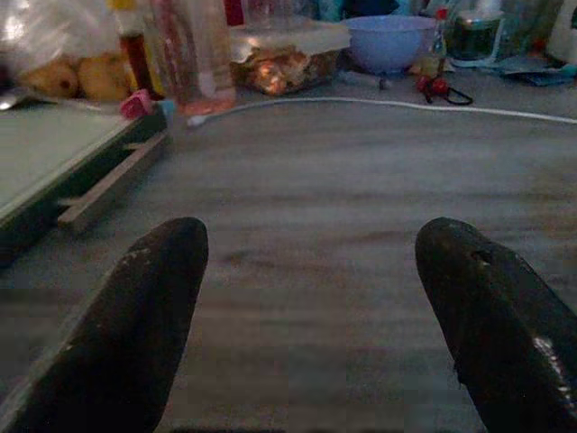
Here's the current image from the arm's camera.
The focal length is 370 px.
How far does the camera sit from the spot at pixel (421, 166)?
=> I'd estimate 27.8 cm.
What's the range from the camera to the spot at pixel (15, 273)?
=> Depth: 20.2 cm.
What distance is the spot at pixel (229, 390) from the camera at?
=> About 14.2 cm from the camera.
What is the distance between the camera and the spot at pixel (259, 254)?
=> Maybe 20.4 cm.
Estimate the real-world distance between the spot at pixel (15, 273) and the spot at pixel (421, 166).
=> Approximately 26.9 cm.
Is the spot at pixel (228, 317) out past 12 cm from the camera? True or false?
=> true
